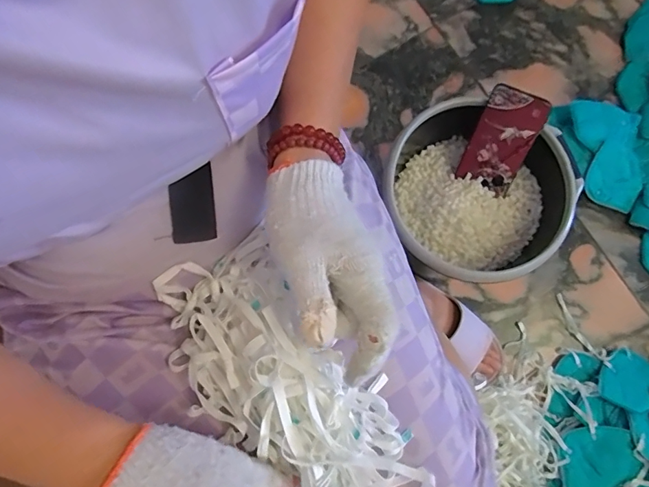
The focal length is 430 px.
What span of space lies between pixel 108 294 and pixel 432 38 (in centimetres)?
81.9

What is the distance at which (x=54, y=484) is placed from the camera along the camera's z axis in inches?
10.53

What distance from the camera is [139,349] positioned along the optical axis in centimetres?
36.7

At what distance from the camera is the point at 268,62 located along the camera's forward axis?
246 mm

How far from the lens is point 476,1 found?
0.92 meters

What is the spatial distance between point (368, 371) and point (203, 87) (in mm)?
193

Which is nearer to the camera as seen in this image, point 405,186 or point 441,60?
point 405,186

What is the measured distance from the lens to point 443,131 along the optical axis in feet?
2.64

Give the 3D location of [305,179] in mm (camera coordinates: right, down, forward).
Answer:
(-11, -42, 290)

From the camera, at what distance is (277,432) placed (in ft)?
1.03

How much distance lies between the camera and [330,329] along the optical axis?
0.28 metres

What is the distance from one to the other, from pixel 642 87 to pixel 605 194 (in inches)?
9.67

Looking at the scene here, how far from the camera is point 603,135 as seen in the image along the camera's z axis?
795 millimetres

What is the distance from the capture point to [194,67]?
22.1 cm

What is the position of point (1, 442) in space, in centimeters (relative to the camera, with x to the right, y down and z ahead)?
(-18.5, 11.6, 26.3)

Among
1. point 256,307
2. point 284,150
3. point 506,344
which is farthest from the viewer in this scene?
point 506,344

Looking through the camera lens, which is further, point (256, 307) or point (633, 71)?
point (633, 71)

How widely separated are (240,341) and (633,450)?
70.0cm

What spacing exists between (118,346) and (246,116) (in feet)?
0.72

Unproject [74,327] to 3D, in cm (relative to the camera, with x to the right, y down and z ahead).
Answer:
(-20.2, 6.9, 37.0)

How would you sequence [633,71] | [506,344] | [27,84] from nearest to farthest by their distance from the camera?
[27,84], [506,344], [633,71]

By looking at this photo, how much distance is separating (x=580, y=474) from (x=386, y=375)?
0.57 m

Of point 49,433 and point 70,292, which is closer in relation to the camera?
point 49,433
